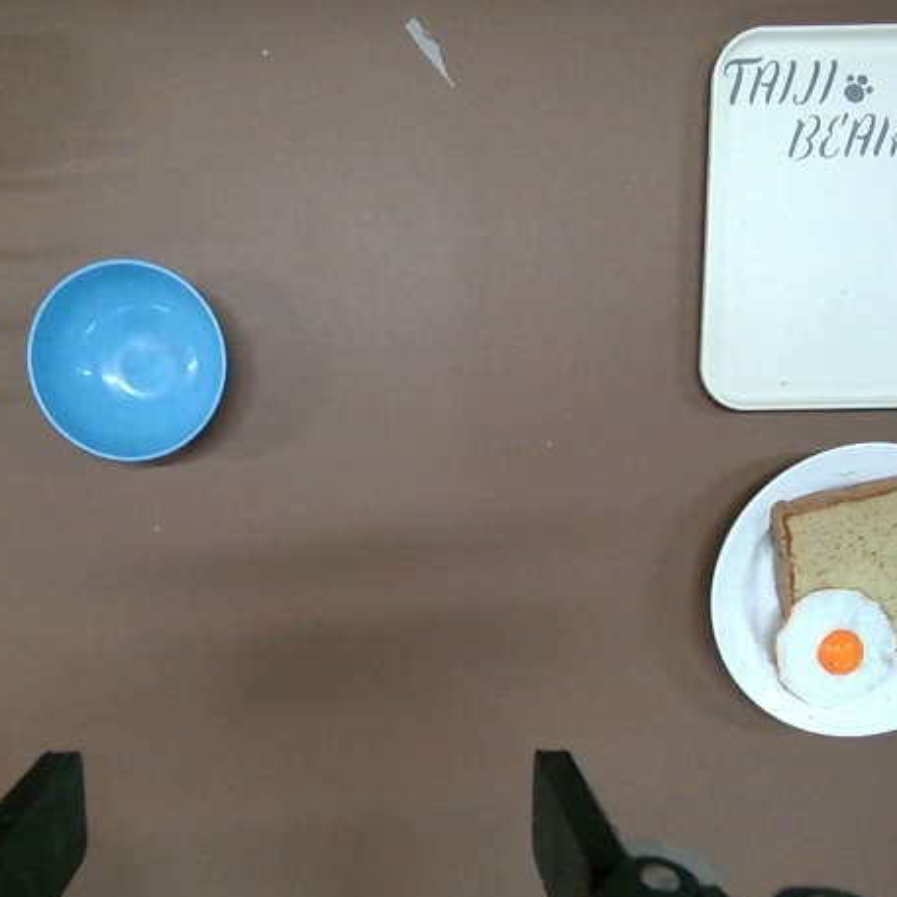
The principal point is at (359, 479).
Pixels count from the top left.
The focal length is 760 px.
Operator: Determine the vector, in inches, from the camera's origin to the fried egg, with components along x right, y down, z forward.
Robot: (13.7, 4.6, 21.6)
